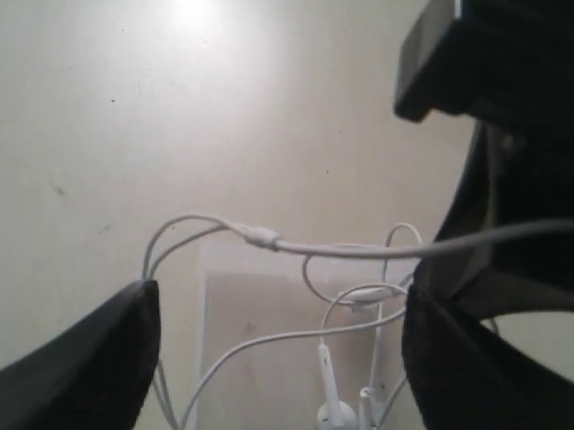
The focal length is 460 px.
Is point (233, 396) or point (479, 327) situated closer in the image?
point (479, 327)

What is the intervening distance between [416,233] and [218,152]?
122mm

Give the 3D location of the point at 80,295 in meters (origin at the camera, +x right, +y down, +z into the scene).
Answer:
(-0.088, 0.034, 0.199)

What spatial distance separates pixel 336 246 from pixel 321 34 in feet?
0.68

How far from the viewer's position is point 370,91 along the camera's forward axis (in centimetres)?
33.7

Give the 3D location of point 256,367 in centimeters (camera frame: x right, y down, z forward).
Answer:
(-1.3, 6.4, 19.9)

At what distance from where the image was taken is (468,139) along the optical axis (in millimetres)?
330

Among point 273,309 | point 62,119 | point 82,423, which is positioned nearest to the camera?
point 82,423

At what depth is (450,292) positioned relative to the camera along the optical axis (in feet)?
0.35

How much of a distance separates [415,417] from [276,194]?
5.02 inches

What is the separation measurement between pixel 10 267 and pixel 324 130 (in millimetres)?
191

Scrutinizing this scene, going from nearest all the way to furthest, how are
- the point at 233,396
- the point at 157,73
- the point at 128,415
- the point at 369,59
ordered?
the point at 128,415 → the point at 233,396 → the point at 157,73 → the point at 369,59

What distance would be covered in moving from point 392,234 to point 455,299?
15.7 cm

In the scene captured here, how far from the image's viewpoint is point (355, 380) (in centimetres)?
20.6

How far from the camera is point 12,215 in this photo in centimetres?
21.3

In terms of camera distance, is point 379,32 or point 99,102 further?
point 379,32

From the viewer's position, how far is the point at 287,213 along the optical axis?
25.1cm

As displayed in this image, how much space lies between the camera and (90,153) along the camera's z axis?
244 millimetres

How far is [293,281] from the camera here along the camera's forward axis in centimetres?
22.7

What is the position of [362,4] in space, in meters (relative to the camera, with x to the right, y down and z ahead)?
(0.069, -0.194, 0.415)

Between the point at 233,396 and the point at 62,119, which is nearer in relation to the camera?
the point at 233,396

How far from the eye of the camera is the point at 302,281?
0.23 metres

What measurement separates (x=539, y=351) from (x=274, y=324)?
0.14 m
